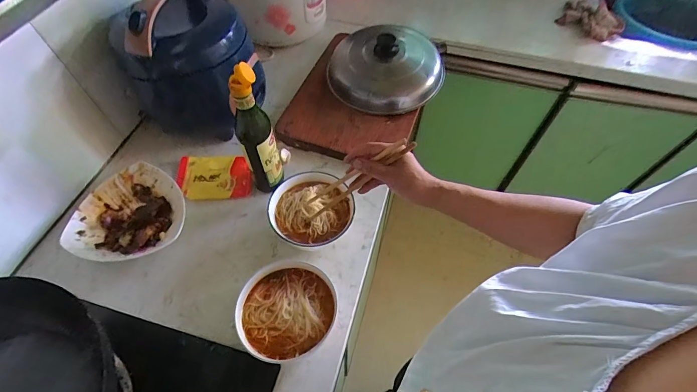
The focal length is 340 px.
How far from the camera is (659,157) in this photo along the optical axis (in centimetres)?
112.3

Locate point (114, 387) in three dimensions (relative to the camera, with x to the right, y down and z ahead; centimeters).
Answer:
(-32.3, 26.4, 47.5)

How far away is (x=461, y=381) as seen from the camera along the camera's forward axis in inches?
10.59

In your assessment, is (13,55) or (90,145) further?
(90,145)

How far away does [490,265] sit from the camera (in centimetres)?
153.0

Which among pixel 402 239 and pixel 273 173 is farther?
pixel 402 239

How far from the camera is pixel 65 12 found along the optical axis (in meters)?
0.573

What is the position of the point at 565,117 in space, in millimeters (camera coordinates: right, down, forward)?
(671, -243, 1067)

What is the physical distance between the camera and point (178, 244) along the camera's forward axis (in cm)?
62.6

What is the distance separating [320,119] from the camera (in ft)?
2.476

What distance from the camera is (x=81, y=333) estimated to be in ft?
1.519

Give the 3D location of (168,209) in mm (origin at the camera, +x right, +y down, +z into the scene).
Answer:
(-333, 25, 639)

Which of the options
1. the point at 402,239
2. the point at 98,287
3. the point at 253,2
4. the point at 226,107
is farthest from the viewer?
the point at 402,239

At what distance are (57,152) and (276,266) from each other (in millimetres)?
470

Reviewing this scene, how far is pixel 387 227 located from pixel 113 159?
100.9 cm

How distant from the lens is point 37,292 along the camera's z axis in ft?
1.446

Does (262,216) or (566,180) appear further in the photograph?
(566,180)

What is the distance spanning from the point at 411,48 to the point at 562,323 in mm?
725

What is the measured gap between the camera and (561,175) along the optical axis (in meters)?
1.239

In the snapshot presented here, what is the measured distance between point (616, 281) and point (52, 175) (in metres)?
0.831

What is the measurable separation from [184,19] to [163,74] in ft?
0.454

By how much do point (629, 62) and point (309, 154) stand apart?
997mm

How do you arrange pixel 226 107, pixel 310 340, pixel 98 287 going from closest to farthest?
pixel 310 340
pixel 98 287
pixel 226 107
